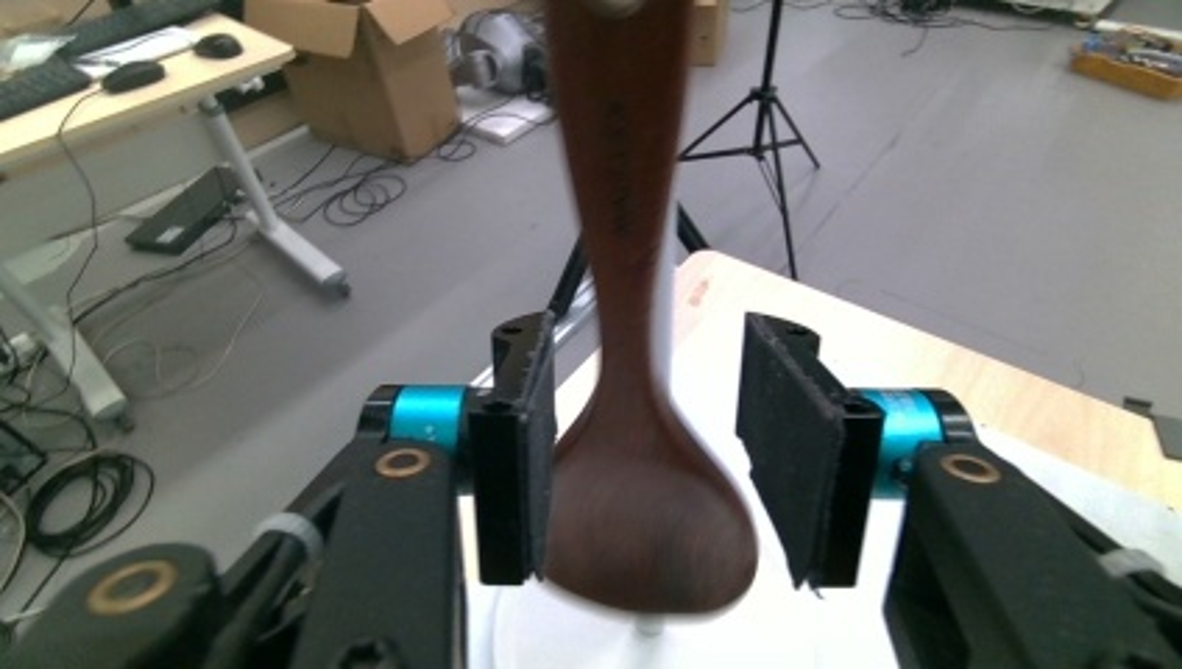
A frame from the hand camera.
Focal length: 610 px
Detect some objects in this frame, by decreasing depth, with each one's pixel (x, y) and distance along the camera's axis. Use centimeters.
cardboard box: [1091, 71]; 218.4 cm
black cable: [355, 196]; 197.0 cm
cardboard box: [372, 76]; 188.0 cm
black tripod: [765, 143]; 171.6 cm
black cable: [110, 472]; 127.6 cm
black computer mouse: [216, 45]; 120.6 cm
black computer mouse: [132, 76]; 112.1 cm
white desk: [32, 140]; 99.2 cm
white desk: [1105, 461]; 48.3 cm

